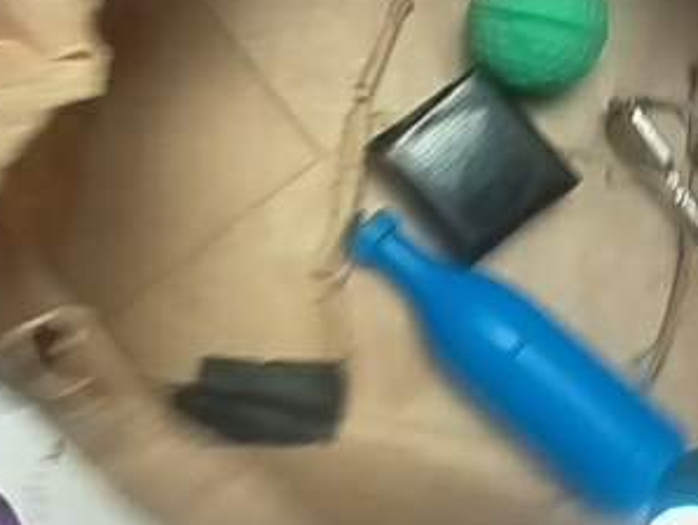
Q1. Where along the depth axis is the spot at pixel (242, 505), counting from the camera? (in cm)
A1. That's 12.6 cm.

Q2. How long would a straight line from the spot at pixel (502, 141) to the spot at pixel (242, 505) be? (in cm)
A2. It's about 13.9 cm.

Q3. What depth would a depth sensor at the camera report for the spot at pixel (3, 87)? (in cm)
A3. Its depth is about 14.9 cm.

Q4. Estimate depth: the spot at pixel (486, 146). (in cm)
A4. 22.6 cm.

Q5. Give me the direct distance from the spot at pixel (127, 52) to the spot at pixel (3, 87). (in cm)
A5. Estimated: 10.7 cm.

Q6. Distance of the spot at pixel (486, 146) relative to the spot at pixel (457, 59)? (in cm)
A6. The distance is about 3.7 cm.

